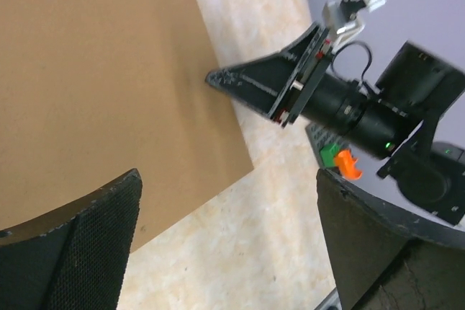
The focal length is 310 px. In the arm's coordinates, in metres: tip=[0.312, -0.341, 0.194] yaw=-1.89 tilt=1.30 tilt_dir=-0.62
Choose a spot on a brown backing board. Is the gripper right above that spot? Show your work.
Brown backing board: pixel (68, 99)
Where the gripper would land: (83, 201)
Offset right in the image ≈ -0.026 m
Offset up in the image ≈ 0.084 m
Image right, in the arm's axes = (cos(yaw), sin(yaw)) = (cos(-1.89), sin(-1.89)) = (-0.314, -0.949)
Image up, in the arm's axes = (-sin(yaw), cos(yaw)) = (0.949, -0.314)
Move = offset right · image right + offset up · image up = -0.026 · (-0.314, -0.949) + 0.084 · (0.949, -0.314) = (0.088, -0.002) m
Goal = tip + move = (0.312, -0.341) + (0.088, -0.002) = (0.400, -0.343) m
Length of the move = √(0.088² + (-0.002)²) = 0.088 m
Lined up (within 0.02 m)? 0.088 ≥ 0.02, so no
